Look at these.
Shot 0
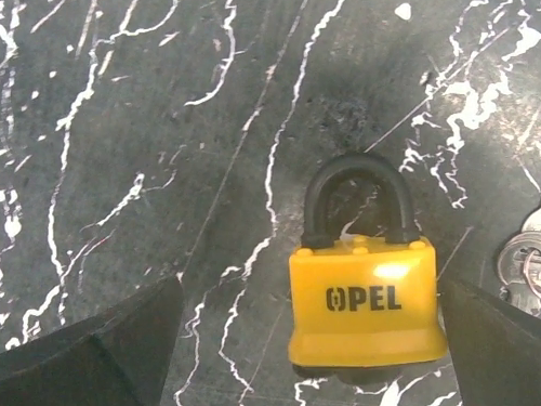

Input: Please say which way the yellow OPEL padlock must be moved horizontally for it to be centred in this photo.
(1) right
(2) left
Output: (2)
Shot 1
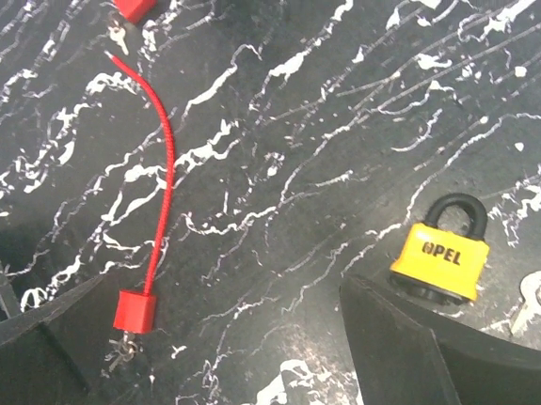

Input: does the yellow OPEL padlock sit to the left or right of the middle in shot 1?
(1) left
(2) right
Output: (2)
